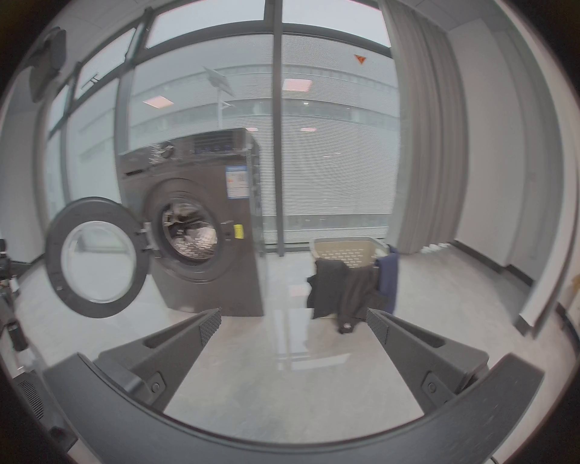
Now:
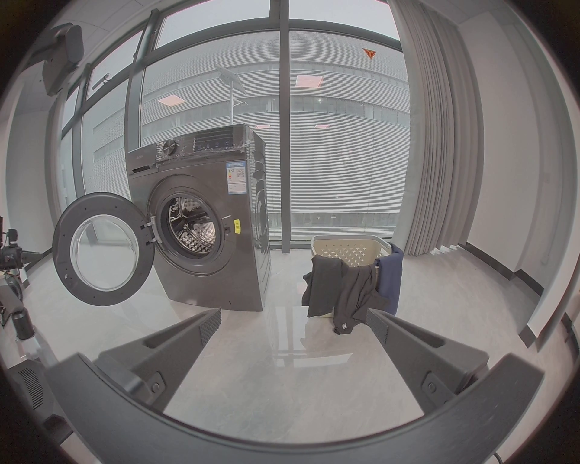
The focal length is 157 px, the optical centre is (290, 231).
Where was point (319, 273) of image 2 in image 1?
[322, 275]
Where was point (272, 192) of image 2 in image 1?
[266, 196]
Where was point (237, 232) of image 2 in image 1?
[239, 237]
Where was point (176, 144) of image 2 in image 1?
[174, 146]
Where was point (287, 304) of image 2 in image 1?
[285, 307]
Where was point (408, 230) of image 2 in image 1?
[399, 229]
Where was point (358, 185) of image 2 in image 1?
[350, 187]
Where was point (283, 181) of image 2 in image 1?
[276, 184]
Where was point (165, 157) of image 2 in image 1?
[161, 160]
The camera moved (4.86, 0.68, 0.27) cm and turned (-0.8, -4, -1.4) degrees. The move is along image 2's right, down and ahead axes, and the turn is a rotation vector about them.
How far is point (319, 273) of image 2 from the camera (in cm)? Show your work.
Same point in image 1: (322, 275)
Lens distortion: small
With the camera's turn undone = (322, 275) rotated by (0.8, 4, 1.4) degrees = (332, 274)
Shift in x = 332 - 319 = 13 px
Pixels from centre = 332 - 290 = 42 px
Depth = (focal length · move right - pixels from centre · move ahead) / shift = (157 · 4.86 - 42 · 0.27) / 13 = (763.02 - 11.34) / 13 = 751.68 / 13 = 57.8 cm
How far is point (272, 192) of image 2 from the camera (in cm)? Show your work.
Same point in image 1: (266, 196)
Lens distortion: small
With the camera's turn undone = (266, 196) rotated by (0.8, 4, 1.4) degrees = (278, 194)
Shift in x = 278 - 272 = 6 px, too small to triangulate
Depth by eye ≈ 126.0 cm
